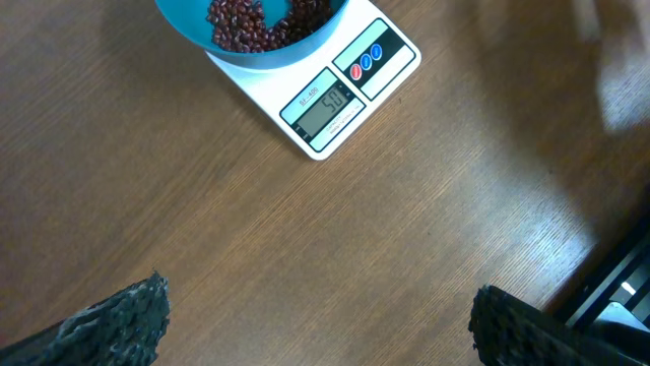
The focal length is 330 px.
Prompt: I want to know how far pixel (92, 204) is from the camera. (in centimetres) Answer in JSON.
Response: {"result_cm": 33.6}

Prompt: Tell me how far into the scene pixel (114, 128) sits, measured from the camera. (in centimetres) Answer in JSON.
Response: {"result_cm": 34.6}

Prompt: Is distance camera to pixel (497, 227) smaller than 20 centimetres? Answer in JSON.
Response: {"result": false}

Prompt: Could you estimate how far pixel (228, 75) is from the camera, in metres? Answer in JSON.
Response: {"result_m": 0.349}

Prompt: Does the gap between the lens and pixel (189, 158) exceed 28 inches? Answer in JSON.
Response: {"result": false}

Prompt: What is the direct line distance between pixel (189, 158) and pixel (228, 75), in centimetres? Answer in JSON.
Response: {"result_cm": 9.6}

